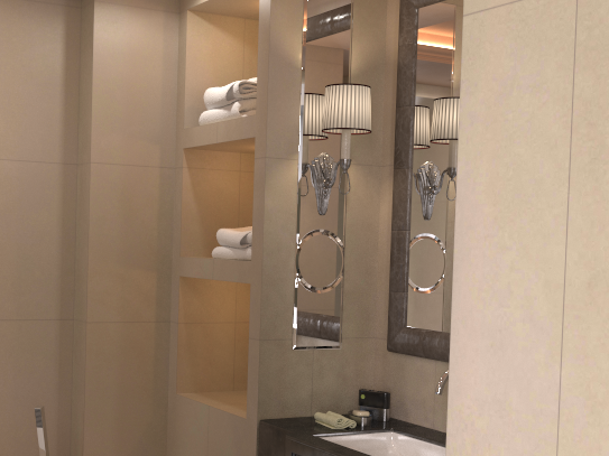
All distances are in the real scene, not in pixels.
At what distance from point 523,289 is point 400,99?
2.39 meters

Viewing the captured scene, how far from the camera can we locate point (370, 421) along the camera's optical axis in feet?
11.3

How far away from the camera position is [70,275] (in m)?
4.04

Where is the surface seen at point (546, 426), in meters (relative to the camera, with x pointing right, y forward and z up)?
(0.30, 1.23, -0.24)

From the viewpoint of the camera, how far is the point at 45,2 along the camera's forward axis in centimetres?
399

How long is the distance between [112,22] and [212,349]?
4.57 ft

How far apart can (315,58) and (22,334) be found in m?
1.60

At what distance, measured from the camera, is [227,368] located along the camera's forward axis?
4.18m

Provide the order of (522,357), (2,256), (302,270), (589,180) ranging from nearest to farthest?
(589,180)
(522,357)
(302,270)
(2,256)

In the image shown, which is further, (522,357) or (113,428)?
(113,428)

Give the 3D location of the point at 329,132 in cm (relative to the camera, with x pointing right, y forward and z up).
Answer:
(9, 356, 34)

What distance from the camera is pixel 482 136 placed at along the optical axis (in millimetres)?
1351

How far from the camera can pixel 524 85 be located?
1.29 meters

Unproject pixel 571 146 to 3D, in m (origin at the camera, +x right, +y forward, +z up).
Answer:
(0.32, 1.22, 0.10)

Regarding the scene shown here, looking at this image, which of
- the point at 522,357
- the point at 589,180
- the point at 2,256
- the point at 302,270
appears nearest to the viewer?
the point at 589,180

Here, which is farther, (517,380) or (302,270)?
(302,270)

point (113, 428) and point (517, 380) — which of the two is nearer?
point (517, 380)

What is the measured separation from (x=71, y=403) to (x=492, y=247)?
10.0 feet

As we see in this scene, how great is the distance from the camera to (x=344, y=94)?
135 inches

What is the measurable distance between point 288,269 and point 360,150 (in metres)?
0.53

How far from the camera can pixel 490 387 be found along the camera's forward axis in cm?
132

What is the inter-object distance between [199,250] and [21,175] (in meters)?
0.78

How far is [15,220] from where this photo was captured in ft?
12.9
